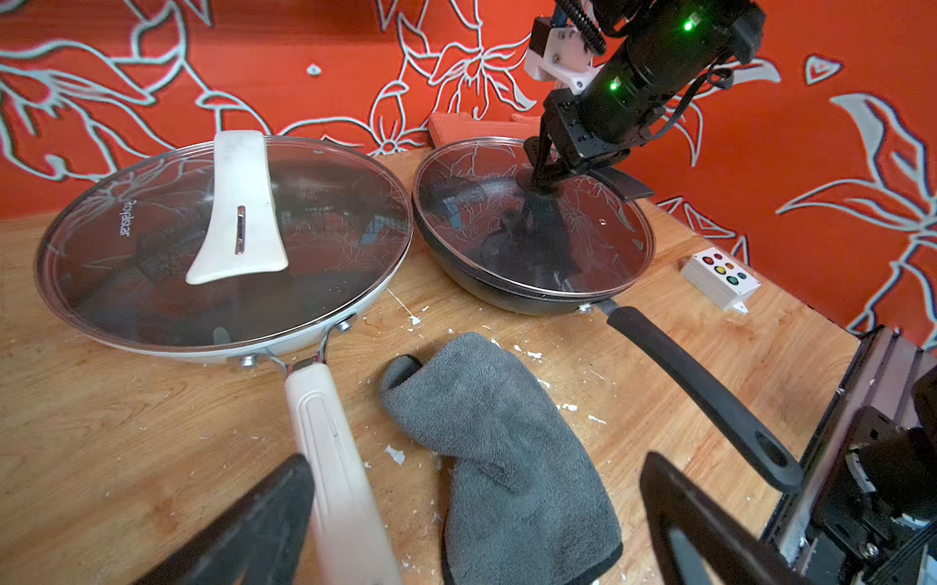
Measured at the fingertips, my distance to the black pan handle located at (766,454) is 24.6 cm.
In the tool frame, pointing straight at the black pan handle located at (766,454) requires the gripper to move down.
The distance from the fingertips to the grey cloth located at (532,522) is 21.2 cm.
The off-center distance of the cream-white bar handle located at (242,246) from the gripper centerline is 16.1 cm left.
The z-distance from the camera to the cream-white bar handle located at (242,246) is 22.8 cm.
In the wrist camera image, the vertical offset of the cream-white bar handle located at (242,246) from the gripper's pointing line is 0.6 cm up.
